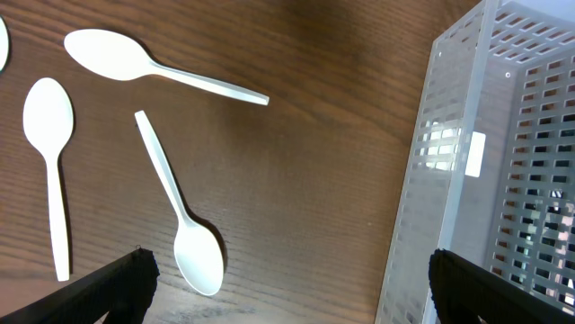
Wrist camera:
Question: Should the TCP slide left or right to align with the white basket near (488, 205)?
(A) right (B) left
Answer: A

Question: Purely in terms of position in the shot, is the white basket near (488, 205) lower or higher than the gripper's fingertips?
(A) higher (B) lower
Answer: A

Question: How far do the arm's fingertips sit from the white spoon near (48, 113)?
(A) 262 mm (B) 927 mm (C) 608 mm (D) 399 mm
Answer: A

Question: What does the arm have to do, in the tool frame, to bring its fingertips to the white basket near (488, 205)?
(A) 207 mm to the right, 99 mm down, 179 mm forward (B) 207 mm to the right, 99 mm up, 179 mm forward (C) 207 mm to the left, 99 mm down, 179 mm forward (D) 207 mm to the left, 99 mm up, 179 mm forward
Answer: A

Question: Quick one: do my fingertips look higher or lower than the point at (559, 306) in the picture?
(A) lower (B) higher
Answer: B

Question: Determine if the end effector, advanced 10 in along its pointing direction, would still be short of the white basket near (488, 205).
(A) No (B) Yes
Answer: A

